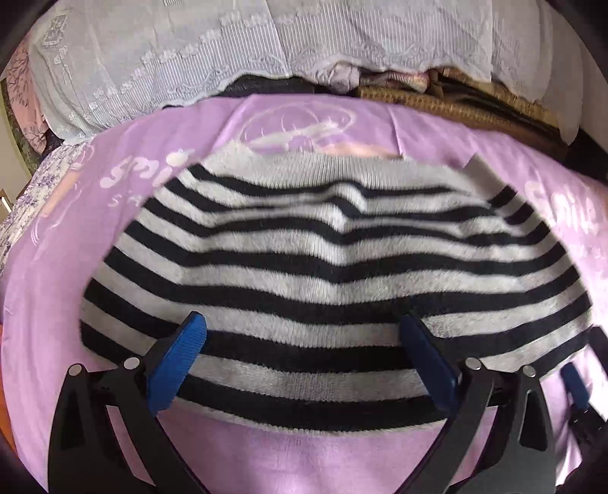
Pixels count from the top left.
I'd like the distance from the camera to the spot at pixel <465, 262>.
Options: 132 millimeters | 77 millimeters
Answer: 132 millimeters
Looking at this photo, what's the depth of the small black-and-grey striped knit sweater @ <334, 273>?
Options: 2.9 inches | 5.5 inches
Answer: 5.5 inches
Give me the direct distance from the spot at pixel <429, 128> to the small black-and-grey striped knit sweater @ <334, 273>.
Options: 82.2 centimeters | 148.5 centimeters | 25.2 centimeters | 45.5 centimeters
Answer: 25.2 centimeters
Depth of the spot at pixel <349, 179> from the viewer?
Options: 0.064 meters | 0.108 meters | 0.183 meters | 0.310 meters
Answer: 0.183 meters
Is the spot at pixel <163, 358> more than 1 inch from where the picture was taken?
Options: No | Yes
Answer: Yes
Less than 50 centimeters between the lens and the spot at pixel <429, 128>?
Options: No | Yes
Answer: Yes
